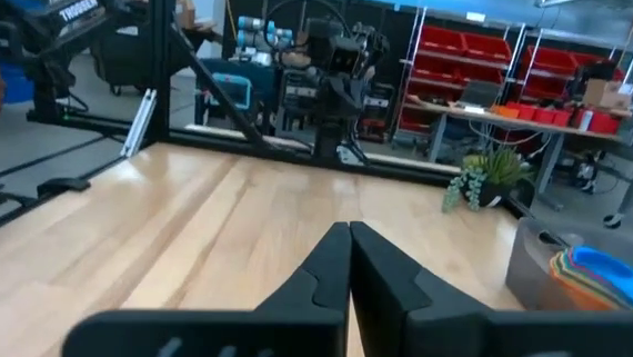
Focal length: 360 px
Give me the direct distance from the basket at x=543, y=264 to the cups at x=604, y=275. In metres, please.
Approx. 0.056 m.
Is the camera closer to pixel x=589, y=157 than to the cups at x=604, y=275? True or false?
False.
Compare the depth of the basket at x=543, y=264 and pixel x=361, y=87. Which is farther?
Pixel x=361, y=87.
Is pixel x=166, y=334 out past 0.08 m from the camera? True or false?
False.
